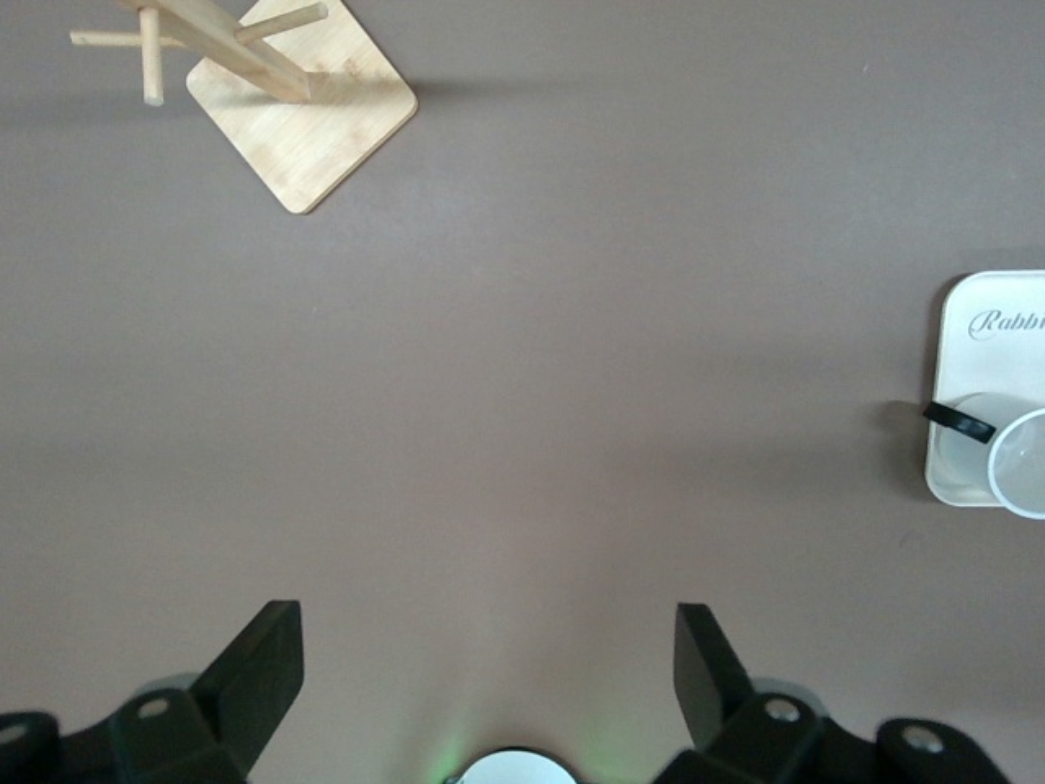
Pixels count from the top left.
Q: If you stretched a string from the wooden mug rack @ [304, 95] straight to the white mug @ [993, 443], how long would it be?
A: ~66.3 cm.
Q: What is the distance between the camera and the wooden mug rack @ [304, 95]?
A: ~56.7 cm.
